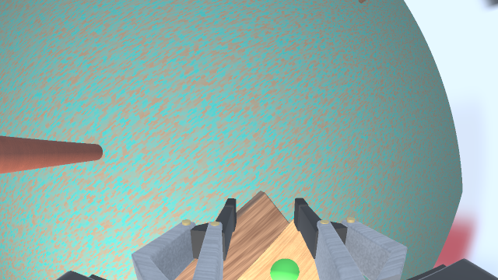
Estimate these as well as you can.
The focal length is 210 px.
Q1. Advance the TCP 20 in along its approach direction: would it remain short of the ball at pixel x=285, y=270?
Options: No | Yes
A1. No

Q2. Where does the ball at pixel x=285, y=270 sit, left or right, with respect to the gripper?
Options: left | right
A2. right

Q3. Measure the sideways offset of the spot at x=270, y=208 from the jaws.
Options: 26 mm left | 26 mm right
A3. 26 mm right

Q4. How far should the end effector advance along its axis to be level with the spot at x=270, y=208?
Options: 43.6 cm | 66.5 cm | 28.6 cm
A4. 28.6 cm

